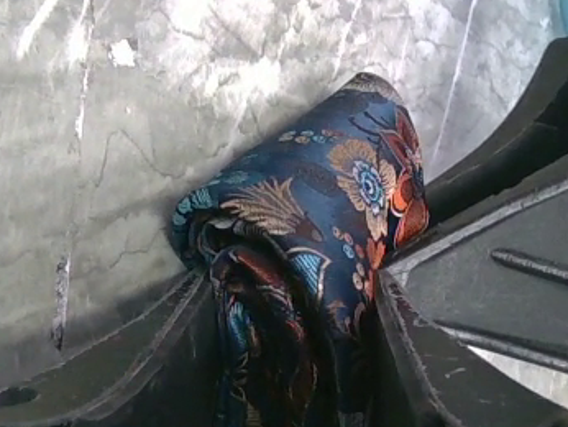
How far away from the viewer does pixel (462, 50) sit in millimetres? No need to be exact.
271 mm.
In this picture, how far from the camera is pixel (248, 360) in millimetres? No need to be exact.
129 mm.
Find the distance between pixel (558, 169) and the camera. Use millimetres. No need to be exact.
160 mm.
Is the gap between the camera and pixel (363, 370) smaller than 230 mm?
Yes.
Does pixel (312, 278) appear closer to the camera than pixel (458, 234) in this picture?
Yes.
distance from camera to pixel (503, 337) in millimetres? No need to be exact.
158 mm.
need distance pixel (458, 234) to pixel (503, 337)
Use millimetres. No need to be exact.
30 mm.
